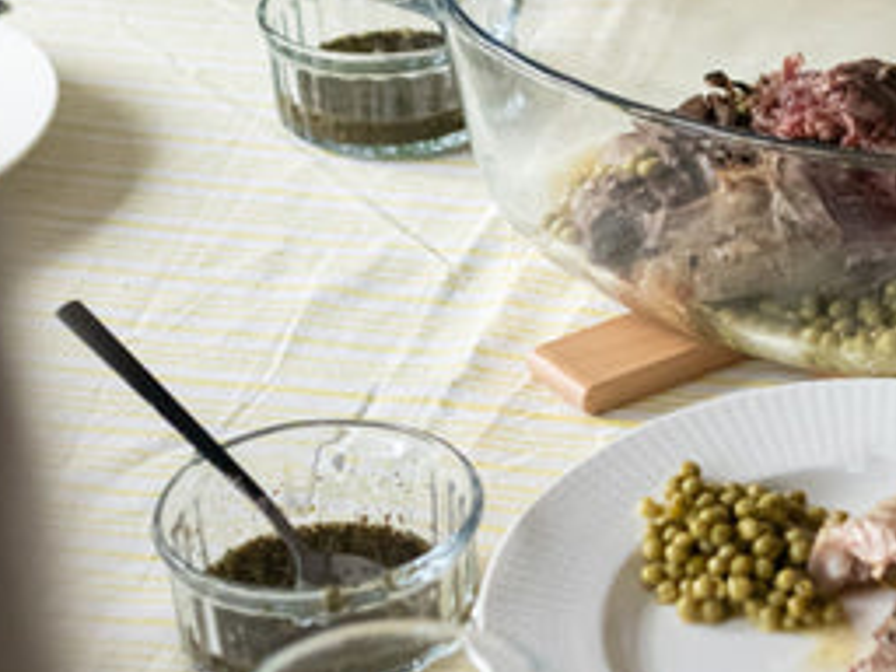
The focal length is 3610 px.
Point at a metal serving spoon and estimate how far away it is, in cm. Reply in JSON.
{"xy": [218, 456], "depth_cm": 120.6}
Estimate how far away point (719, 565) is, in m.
1.195
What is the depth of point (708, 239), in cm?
132.4
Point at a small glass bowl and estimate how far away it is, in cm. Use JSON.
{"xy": [313, 498], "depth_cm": 123.3}
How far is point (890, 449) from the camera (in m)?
1.260
